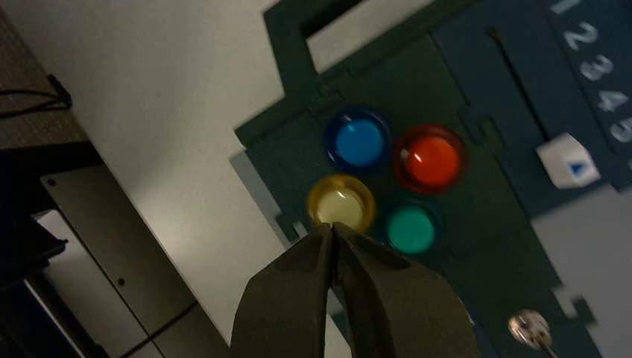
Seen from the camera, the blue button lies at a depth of 139 mm.
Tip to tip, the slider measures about 22 mm.
